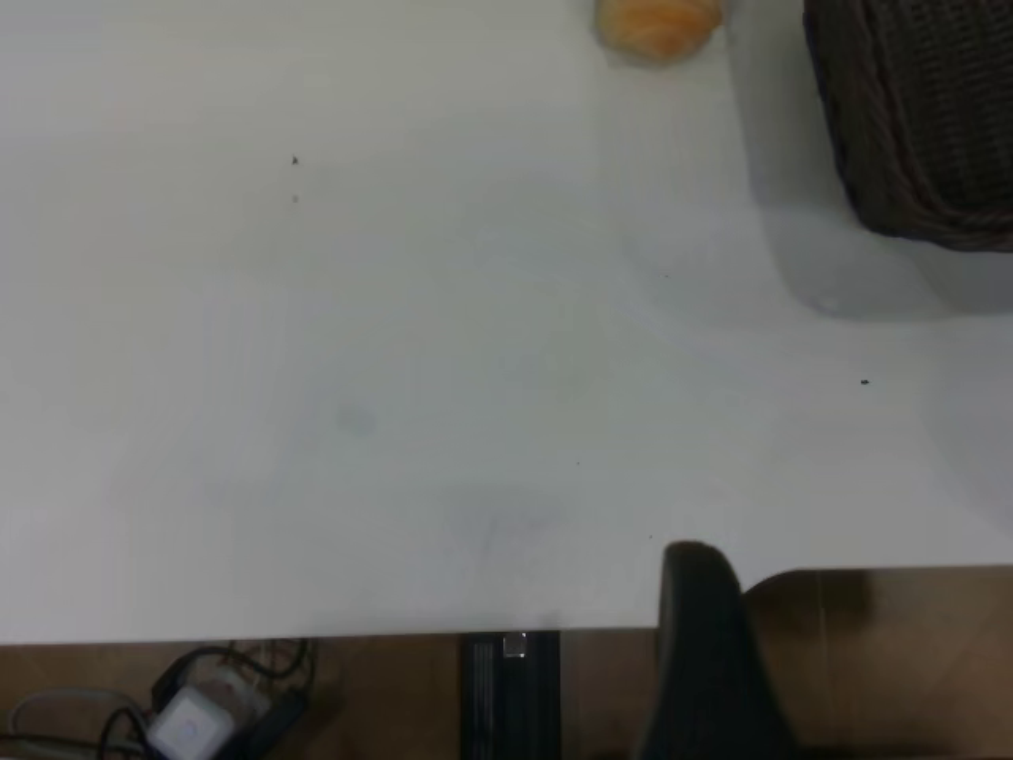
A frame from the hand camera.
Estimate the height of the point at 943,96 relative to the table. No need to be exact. Approximately 16 millimetres
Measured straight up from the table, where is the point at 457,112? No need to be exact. Approximately 0 millimetres
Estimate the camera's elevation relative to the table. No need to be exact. Approximately 460 millimetres
